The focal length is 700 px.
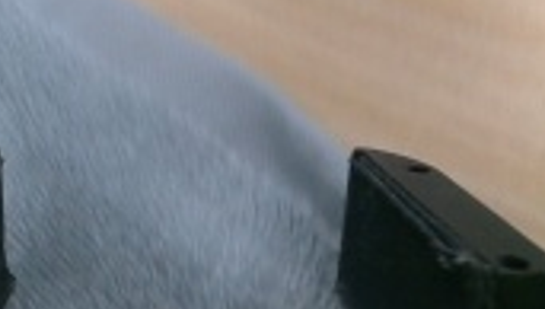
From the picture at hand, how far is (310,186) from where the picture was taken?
0.108m

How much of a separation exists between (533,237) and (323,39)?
51mm

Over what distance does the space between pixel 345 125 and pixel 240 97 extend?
2.0cm

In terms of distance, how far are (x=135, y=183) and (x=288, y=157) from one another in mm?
24

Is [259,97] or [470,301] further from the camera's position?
[259,97]

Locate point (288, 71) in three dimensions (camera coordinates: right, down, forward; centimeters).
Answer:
(0.2, -1.6, 13.8)

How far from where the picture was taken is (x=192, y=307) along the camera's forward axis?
94 millimetres

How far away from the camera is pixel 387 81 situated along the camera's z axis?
0.140 m

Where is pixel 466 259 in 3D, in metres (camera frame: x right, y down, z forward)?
(0.019, 0.011, 0.077)

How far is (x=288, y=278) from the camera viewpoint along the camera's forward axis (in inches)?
3.87

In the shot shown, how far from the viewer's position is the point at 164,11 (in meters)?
0.142

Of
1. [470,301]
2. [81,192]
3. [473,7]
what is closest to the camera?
[470,301]

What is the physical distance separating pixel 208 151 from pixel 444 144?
0.154ft

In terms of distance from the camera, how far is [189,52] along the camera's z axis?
13.8cm

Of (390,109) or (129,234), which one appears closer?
(129,234)

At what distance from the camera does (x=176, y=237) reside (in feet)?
0.324

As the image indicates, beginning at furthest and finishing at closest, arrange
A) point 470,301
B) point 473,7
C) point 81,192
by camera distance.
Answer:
1. point 473,7
2. point 81,192
3. point 470,301

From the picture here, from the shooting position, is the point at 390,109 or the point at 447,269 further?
the point at 390,109

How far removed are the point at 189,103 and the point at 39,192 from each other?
0.030 m

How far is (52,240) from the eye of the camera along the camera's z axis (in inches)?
3.95

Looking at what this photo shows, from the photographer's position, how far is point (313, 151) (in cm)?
11.2

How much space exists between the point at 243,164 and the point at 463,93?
0.052 meters

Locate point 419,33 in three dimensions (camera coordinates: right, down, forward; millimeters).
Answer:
(28, -24, 147)
